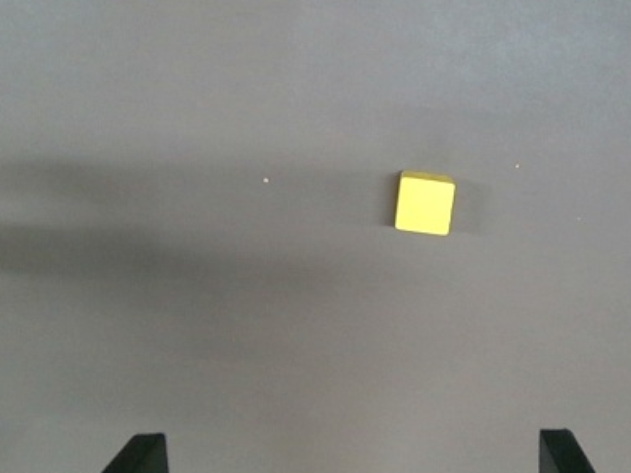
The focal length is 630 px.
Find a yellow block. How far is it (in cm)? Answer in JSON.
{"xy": [426, 194], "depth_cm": 56.6}
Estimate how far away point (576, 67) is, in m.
0.587
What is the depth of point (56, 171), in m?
0.620
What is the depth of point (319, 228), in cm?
62.6
